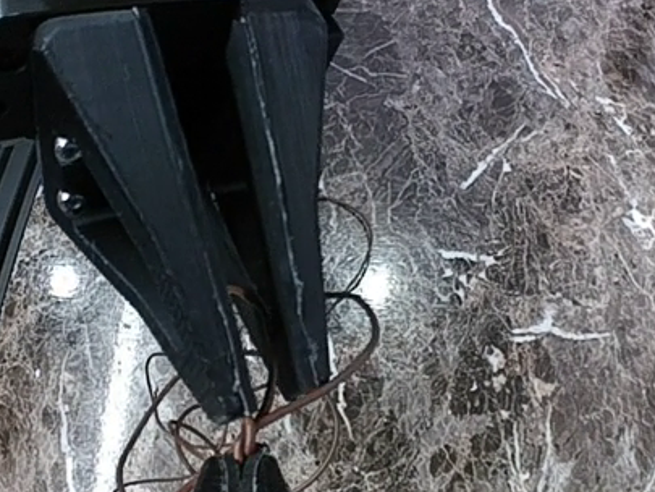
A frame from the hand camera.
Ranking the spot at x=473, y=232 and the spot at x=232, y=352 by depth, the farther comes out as the spot at x=473, y=232.
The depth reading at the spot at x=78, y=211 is 12.5 cm.
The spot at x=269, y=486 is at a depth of 8.3 cm.
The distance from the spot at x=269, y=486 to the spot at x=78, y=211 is 8.1 cm.
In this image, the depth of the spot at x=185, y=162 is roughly 9.5 cm.
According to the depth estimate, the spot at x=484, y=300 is 34.6 cm from the camera.
